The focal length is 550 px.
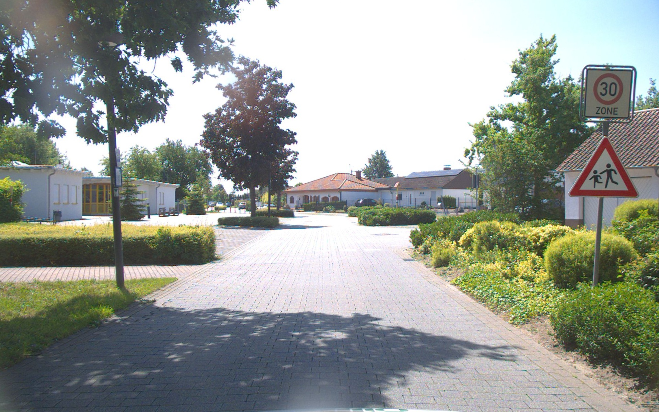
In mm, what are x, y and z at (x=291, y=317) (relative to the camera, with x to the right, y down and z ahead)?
(-573, 1454, 7376)

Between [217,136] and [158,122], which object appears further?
[217,136]

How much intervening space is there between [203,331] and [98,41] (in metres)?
4.07

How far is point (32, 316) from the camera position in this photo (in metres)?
7.43

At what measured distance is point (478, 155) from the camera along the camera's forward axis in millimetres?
30560

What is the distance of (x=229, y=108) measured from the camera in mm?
35004

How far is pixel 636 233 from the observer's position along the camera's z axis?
1010 cm

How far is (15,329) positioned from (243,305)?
304 cm

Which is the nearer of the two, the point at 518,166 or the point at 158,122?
the point at 158,122

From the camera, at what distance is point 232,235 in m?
25.9

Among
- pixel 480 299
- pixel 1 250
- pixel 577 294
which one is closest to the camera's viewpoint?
pixel 577 294

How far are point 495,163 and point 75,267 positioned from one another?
68.7 ft

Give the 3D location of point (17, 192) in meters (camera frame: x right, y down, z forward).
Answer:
(-19.11, -0.57, 33.39)

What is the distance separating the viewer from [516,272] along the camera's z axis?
9.51 meters

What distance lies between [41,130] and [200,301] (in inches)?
133

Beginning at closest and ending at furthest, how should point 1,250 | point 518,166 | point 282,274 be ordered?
point 282,274, point 1,250, point 518,166

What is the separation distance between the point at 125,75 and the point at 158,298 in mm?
3471

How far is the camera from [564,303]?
598 cm

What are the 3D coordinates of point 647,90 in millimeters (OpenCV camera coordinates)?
(19452, -6673, 34509)

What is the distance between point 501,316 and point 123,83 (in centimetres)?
619

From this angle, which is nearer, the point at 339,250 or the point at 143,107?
the point at 143,107

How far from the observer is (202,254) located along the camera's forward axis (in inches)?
568

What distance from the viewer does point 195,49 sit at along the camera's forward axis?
7.09 metres
